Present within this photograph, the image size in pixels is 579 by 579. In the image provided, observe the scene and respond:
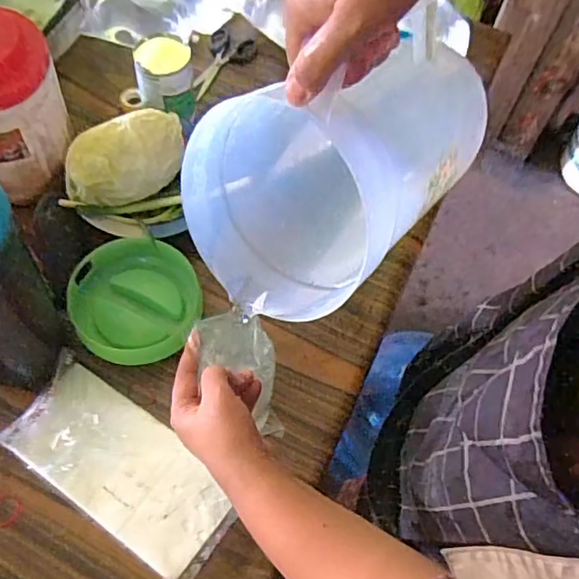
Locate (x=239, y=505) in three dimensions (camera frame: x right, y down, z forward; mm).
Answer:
(-36, 151, 356)

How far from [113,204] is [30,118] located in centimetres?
12.8

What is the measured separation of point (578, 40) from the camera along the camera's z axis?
1428mm

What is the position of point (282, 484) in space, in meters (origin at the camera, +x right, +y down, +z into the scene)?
(-0.006, 0.136, 0.359)

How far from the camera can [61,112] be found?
0.697 m

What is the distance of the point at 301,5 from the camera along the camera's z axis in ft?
1.056

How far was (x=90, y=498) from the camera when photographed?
0.534 metres

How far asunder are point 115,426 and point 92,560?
0.145 m

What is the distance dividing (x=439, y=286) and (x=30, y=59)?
3.562ft

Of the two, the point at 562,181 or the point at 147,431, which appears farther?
the point at 562,181

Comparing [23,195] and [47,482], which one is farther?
[23,195]

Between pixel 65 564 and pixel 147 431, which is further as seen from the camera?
pixel 147 431

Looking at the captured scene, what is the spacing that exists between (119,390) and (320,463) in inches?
9.68

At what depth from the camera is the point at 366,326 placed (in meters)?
0.669

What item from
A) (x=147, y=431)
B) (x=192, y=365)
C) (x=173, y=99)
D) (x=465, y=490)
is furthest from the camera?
(x=173, y=99)

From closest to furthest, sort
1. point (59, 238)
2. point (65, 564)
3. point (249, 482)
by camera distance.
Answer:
point (249, 482)
point (65, 564)
point (59, 238)

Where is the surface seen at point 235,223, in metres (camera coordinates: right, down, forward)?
(-0.049, -0.048, 0.468)

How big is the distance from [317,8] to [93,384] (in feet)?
1.513

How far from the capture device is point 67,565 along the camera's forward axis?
498 millimetres

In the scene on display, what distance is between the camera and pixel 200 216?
451 millimetres

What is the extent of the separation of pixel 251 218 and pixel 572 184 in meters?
1.480

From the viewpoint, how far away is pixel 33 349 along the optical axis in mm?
595

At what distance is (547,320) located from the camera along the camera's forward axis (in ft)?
1.094
